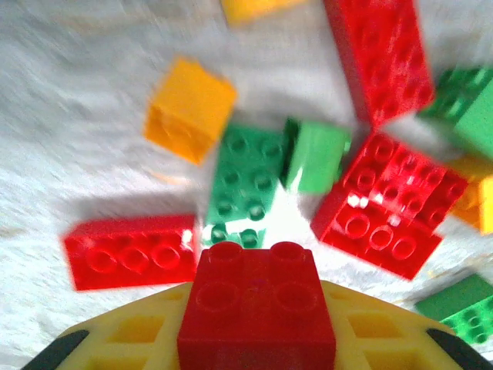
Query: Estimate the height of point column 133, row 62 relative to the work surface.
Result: 0.0 centimeters
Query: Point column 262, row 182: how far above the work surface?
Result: 2.0 centimeters
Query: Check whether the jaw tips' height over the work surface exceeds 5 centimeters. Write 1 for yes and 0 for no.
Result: 1
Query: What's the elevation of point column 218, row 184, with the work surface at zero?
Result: 1.9 centimeters
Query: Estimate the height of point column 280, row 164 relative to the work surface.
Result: 2.0 centimeters
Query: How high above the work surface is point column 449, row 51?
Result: 0.0 centimeters
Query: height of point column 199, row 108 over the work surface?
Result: 2.6 centimeters
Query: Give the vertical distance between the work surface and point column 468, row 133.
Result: 3.1 centimeters
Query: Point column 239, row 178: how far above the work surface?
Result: 2.3 centimeters
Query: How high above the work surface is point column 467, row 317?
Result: 1.8 centimeters
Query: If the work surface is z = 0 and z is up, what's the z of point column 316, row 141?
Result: 3.0 centimeters
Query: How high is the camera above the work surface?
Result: 15.8 centimeters
